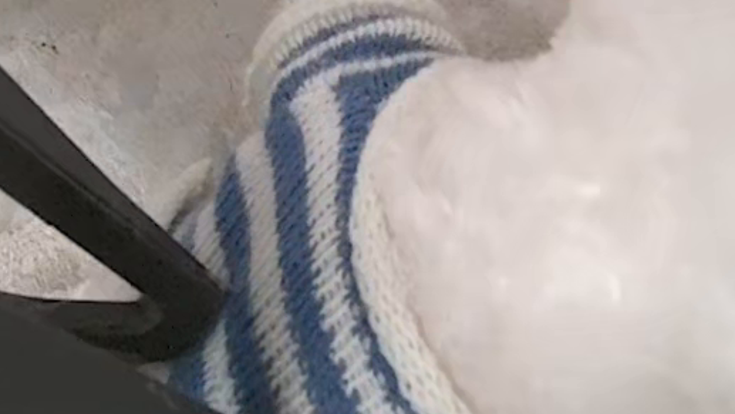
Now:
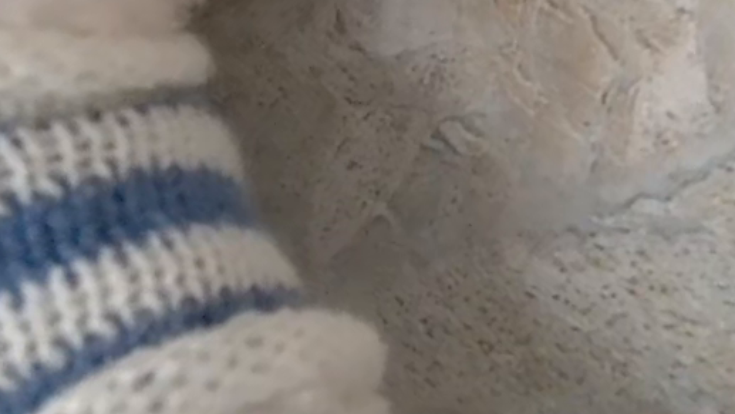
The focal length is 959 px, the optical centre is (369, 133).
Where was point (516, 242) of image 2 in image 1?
out of view
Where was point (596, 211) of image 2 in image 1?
out of view
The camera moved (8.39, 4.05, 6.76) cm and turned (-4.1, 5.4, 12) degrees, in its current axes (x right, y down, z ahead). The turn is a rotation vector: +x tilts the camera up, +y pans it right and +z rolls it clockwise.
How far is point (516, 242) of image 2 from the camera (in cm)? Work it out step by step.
Same point in image 1: out of view, so can't triangulate
Depth by eye ≈ 12.9 cm
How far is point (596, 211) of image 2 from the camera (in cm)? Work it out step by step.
Same point in image 1: out of view, so can't triangulate
Depth by eye ≈ 12.7 cm
